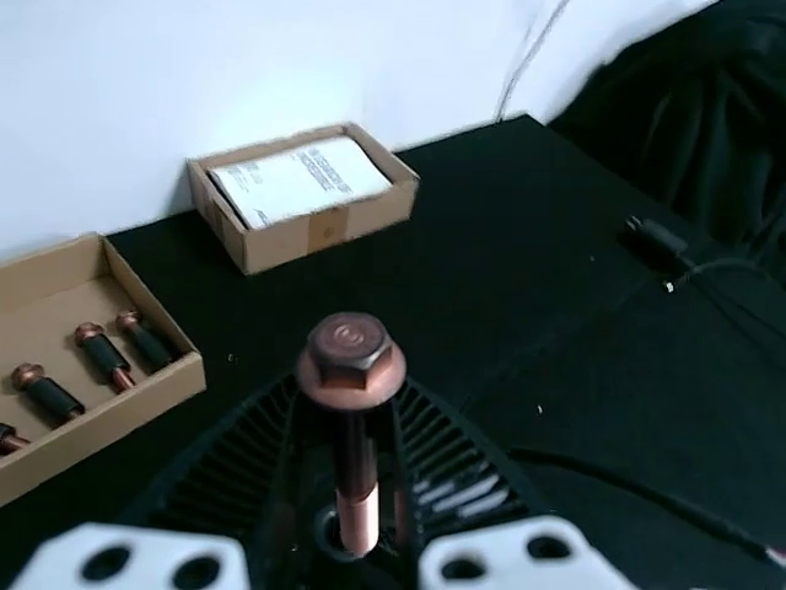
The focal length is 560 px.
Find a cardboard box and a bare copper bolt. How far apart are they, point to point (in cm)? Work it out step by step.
Cardboard box: at (263, 248), depth ≈ 44.8 cm
Bare copper bolt: at (350, 371), depth ≈ 10.7 cm
Difference in the image plane ≈ 10.2 cm
Depth difference = 44.8 - 10.7 = 34.1 cm
Straight-line distance = √(difference in the image plane² + depth difference²) = √(10.2² + 34.1²) = 35.6 cm
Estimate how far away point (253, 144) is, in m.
0.50
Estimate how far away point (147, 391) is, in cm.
34.3
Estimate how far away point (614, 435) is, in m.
0.42
